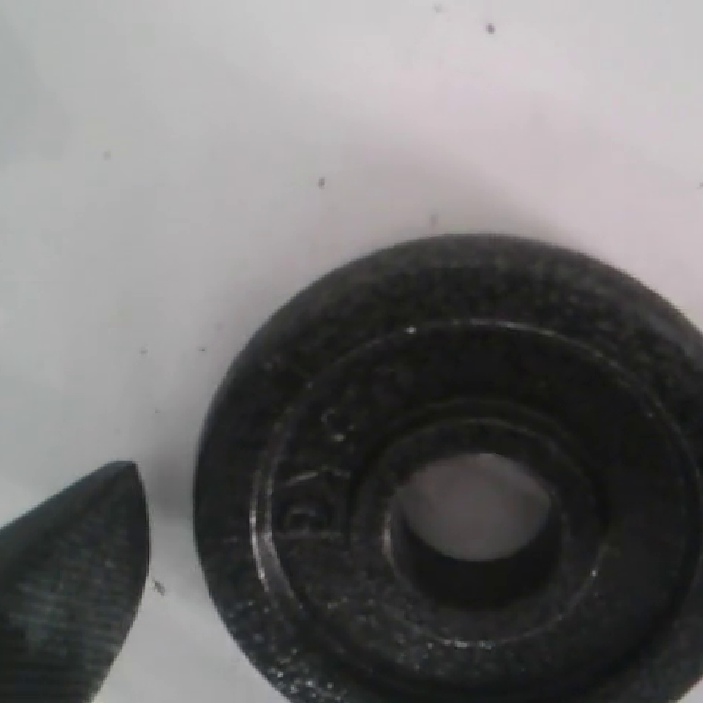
Distance between end-effector fingertips and the small black round weight plate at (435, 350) in metres? Round it.
0.03 meters.
